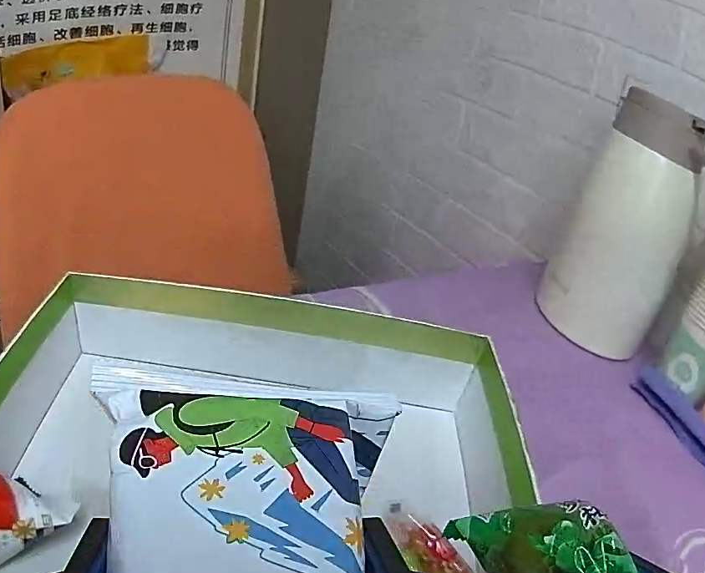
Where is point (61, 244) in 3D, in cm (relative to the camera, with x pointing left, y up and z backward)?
(32.4, 6.0, -51.9)

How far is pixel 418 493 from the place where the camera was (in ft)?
0.953

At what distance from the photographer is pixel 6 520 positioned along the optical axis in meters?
0.176

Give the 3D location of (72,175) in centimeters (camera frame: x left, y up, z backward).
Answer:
(30.7, 14.0, -51.7)

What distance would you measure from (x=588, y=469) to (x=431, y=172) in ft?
1.818

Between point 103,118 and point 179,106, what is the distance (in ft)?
0.315

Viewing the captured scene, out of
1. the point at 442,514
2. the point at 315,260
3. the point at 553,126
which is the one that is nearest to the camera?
the point at 442,514

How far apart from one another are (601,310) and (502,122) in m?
0.315

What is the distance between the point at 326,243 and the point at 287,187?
0.497ft

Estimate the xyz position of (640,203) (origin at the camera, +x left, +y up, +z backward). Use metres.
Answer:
(-0.264, 0.087, -0.416)

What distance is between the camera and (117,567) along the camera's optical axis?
0.082 metres

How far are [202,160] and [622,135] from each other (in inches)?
18.64

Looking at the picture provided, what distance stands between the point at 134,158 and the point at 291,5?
0.530 m

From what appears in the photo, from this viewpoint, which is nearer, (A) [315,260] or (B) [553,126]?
(B) [553,126]

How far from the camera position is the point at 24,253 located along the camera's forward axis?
493 mm

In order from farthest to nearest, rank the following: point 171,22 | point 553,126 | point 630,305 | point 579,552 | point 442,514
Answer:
point 171,22, point 553,126, point 630,305, point 442,514, point 579,552

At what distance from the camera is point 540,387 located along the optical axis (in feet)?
1.360

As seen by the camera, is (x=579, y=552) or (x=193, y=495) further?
(x=579, y=552)

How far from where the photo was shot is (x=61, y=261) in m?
0.521

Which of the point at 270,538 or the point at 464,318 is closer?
the point at 270,538

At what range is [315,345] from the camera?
32.8 centimetres

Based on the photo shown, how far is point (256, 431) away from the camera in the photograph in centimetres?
11.3

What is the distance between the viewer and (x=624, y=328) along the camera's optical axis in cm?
46.6
